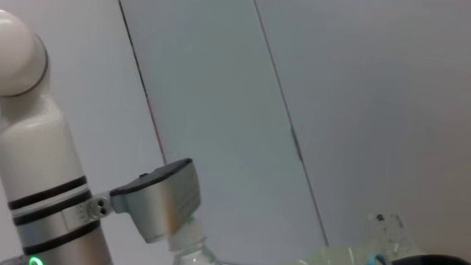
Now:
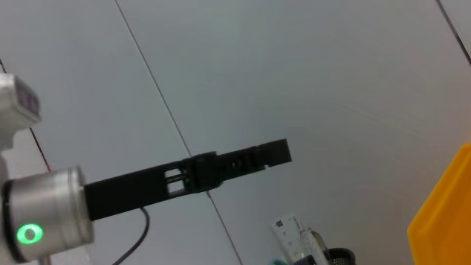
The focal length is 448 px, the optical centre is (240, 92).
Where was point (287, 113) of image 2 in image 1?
[411, 87]
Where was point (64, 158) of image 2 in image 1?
[163, 94]
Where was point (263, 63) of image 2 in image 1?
[392, 27]
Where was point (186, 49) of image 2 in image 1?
[304, 0]
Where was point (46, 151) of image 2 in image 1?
[148, 84]
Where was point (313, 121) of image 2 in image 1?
[441, 101]
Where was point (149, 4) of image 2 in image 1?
out of view
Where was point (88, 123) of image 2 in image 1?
[191, 63]
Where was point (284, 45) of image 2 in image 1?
[423, 8]
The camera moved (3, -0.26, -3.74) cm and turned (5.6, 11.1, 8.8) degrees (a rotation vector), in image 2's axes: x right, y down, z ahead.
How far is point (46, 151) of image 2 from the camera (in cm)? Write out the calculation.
Same point in image 1: (148, 84)
Lens distortion: small
Corrected for the turn = (148, 84) rotated by (-5.6, -11.1, -8.8) degrees = (55, 151)
Disparity in x = 55 - 46 = 9 px, too small to triangulate
Depth by eye ≈ 91.1 cm
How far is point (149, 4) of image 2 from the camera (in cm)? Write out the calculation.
Same point in image 1: out of view, so can't triangulate
Depth by eye ≈ 64.7 cm
